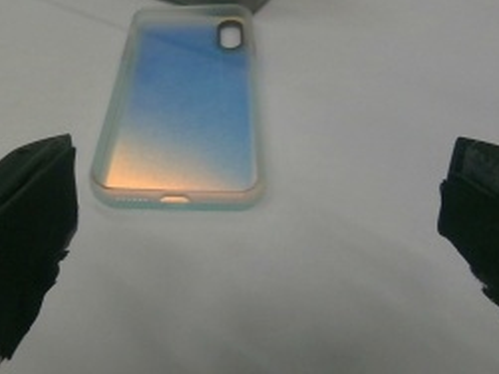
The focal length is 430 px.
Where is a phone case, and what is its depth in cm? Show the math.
Pixel: (177, 146)
Edges: (110, 107), (255, 107)
Span in pixels = 255 − 110 = 145 px
True span ≈ 7.5 cm
Depth = focal length × true span ÷ span in pixels = 430 × 7.5 ÷ 145 = 22.2 cm
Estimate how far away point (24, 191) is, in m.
0.070
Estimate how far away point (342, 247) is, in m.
0.170
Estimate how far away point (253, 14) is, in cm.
28.8
